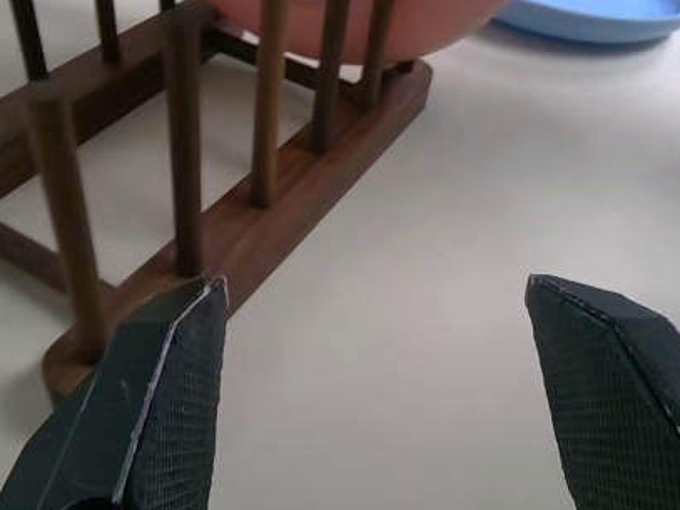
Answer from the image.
(1) Range to pixel <71, 241>, in centimetres?
Solution: Pixel <71, 241> sits 14.1 cm from the camera.
(2) Range to pixel <373, 122>, in centimetres?
Solution: Pixel <373, 122> sits 26.3 cm from the camera.
(3) Range to pixel <659, 59>, in centimetres?
Solution: Pixel <659, 59> sits 38.8 cm from the camera.
(4) Range to pixel <283, 5>, in centimetres?
Solution: Pixel <283, 5> sits 17.6 cm from the camera.
(5) Range to pixel <172, 52>, in centimetres?
Solution: Pixel <172, 52> sits 15.0 cm from the camera.
